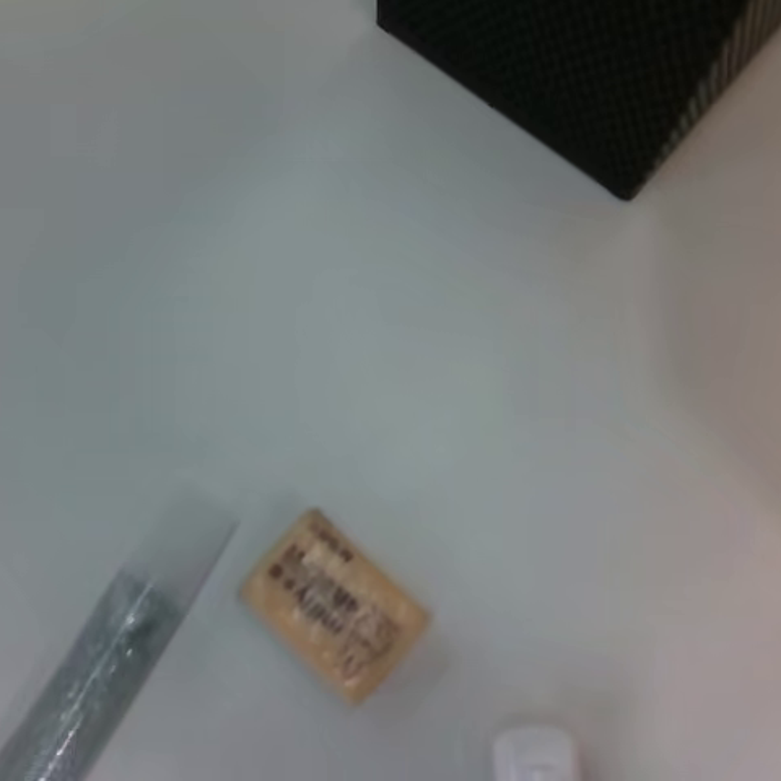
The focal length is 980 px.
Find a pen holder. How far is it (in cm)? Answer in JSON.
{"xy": [580, 65], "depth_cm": 18.8}
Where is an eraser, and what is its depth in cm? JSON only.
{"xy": [334, 604], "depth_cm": 18.6}
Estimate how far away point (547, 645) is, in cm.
19.2
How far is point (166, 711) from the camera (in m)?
0.19
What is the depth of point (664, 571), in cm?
19.5
